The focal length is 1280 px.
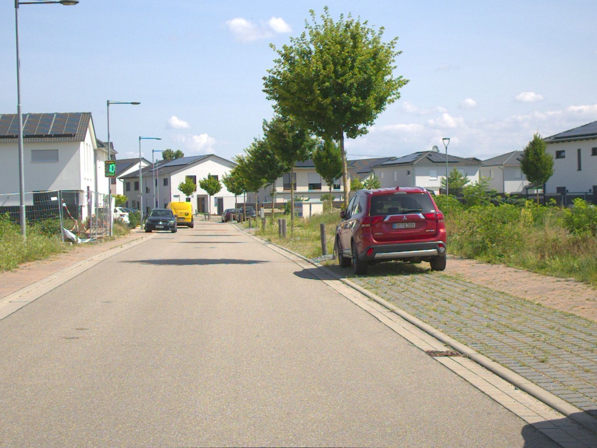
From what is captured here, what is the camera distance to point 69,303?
1868 centimetres

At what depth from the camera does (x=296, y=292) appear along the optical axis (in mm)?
21149

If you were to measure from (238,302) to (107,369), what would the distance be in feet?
24.9

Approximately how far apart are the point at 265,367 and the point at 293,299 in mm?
7854

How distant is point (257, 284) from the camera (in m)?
23.2

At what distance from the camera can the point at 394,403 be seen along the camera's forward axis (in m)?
9.74

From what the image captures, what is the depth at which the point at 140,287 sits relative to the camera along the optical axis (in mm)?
22180

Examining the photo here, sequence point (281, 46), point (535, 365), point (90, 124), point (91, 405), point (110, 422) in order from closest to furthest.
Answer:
point (110, 422)
point (91, 405)
point (535, 365)
point (281, 46)
point (90, 124)

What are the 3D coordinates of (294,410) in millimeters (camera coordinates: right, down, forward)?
(-31, 1342, 9275)

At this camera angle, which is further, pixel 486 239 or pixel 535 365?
pixel 486 239

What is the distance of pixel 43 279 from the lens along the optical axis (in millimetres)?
23974

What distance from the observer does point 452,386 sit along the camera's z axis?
34.8ft

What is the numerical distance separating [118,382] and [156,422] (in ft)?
6.77

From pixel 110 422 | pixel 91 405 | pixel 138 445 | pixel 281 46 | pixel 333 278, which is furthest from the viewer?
pixel 281 46

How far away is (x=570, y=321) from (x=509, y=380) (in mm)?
4437

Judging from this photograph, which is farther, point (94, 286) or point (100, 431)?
point (94, 286)

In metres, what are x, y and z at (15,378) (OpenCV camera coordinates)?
(-2.44, 1.32, 10.98)

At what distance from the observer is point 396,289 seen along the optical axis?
2119 centimetres

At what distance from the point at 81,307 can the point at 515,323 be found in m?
6.40

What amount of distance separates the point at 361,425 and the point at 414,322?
7523 mm

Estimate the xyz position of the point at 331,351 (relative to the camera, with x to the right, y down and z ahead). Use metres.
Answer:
(0.33, 1.29, 13.02)

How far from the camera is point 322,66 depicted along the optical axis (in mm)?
30092

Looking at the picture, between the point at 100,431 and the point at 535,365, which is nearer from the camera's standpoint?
the point at 100,431
